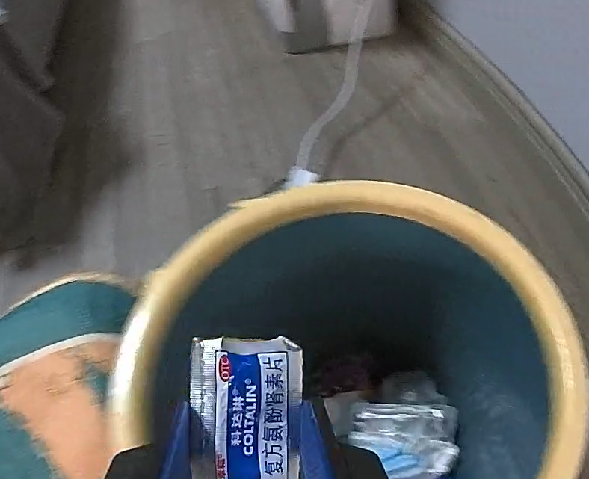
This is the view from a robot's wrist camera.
lens-to-pixel x=556, y=307 distance:
9 inches
depth reading for pixel x=379, y=22:
34 inches
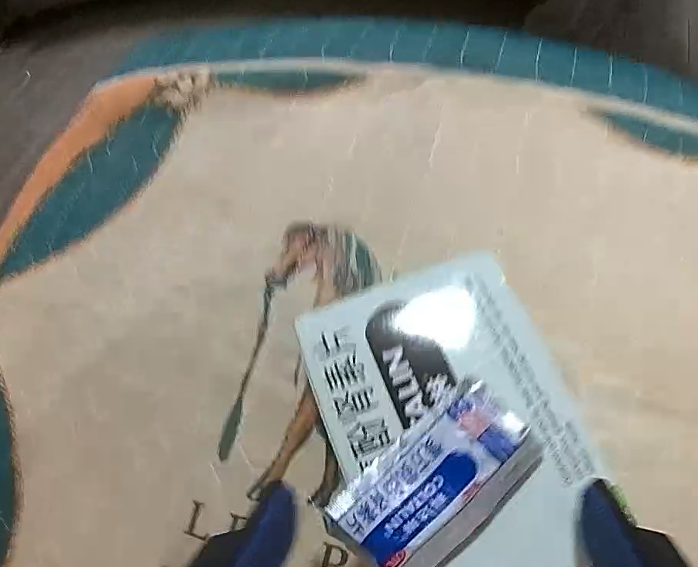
lens-to-pixel x=221, y=399 distance:
7 inches
depth reading for pixel x=439, y=174:
8 inches
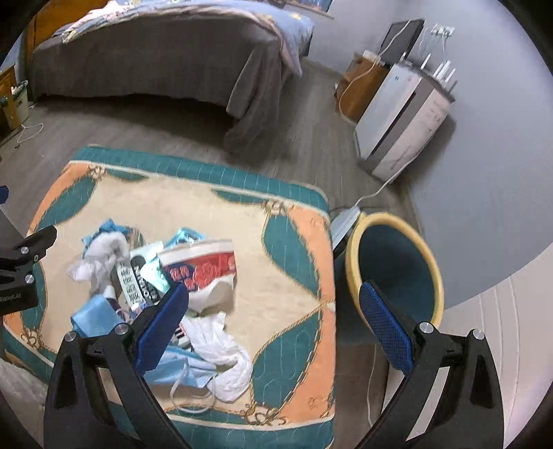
lens-to-pixel x=436, y=194 distance:
28 inches
depth reading for pixel x=282, y=263:
11 inches
